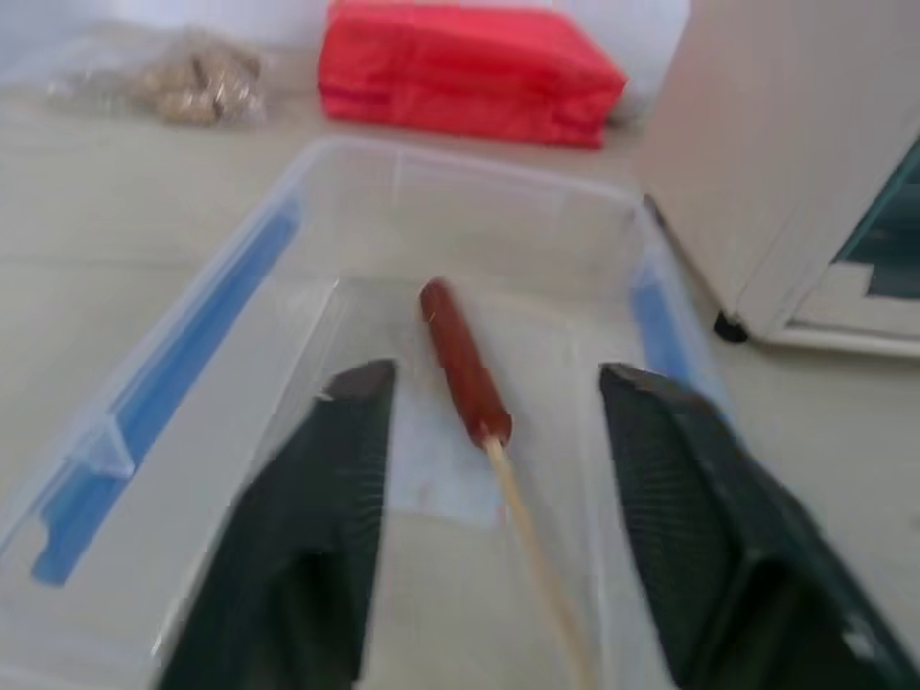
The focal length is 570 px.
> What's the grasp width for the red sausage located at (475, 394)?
1.5 centimeters
